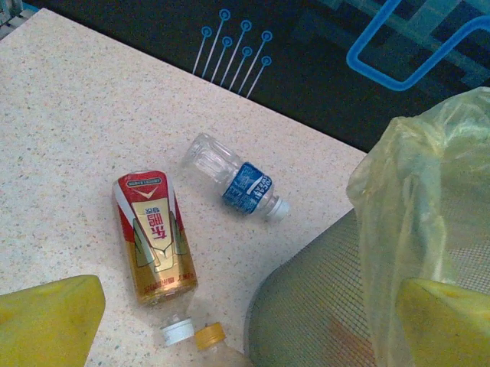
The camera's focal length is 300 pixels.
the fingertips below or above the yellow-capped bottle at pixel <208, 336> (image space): above
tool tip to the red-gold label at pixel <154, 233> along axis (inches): 7
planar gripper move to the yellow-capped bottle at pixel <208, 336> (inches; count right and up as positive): -2, -8
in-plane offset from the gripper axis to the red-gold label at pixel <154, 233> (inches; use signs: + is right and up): -4, -4
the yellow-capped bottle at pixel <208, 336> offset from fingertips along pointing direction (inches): 5
